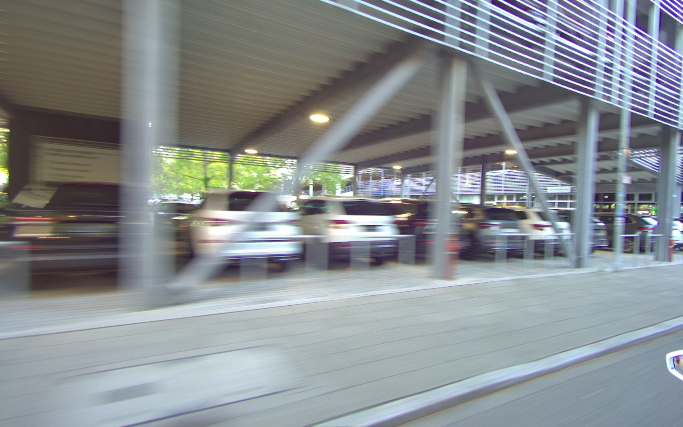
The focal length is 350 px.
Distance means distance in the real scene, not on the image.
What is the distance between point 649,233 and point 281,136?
17544 mm

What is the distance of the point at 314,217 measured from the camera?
782 centimetres

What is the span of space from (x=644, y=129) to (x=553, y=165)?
32.4 ft

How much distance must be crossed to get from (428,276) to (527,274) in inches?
89.1

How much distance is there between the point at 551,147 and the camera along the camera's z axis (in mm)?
20515

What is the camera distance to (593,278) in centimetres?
739

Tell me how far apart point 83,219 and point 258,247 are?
8.22ft

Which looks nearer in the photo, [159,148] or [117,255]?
[159,148]

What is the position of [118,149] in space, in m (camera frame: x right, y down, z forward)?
(-11.00, -3.11, 17.08)

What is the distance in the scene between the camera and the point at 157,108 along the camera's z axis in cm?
439

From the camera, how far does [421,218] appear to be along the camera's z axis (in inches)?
332

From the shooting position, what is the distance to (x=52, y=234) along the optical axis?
462 centimetres

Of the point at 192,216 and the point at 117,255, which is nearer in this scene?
the point at 117,255

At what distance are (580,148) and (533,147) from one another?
13.1 metres

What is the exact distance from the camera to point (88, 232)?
4797 millimetres

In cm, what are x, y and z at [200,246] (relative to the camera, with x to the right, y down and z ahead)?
(-246, 50, 599)

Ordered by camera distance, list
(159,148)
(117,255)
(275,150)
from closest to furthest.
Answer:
(159,148) < (117,255) < (275,150)

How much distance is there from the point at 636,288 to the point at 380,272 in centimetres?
499

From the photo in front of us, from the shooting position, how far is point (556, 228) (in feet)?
29.4

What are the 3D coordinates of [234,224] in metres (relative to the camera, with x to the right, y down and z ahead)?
(-1.56, 0.12, 4.97)

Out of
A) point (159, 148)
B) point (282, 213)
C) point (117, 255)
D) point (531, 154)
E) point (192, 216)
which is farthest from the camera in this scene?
point (531, 154)

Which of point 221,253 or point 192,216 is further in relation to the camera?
point 192,216

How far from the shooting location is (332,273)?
22.6ft
